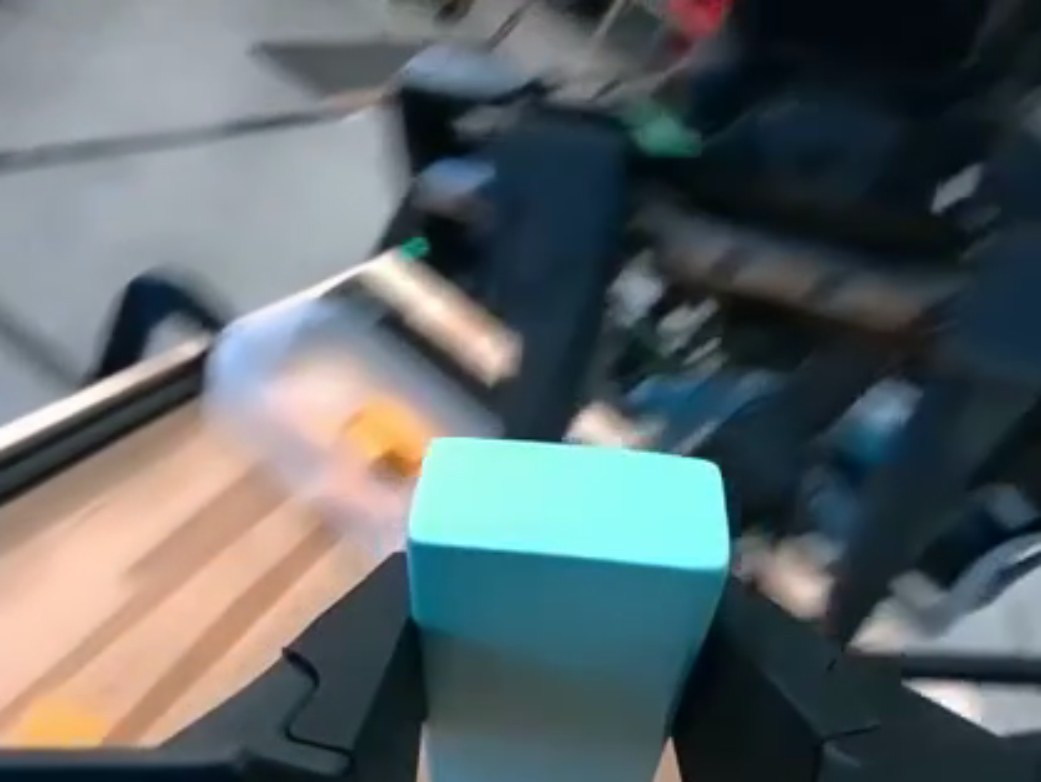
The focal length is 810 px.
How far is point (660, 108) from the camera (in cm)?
16.6
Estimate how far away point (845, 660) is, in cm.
7.6
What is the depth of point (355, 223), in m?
2.913
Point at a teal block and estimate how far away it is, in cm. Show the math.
Pixel: (565, 653)
Edges: (410, 617), (698, 651)
Size in pixels = √((698 - 410)² + (651 - 617)²) = 290 px
Physical size ≈ 3.0 cm
Distance = focal length · physical size / size in pixels = 810 · 3.0 / 290 = 8.4 cm
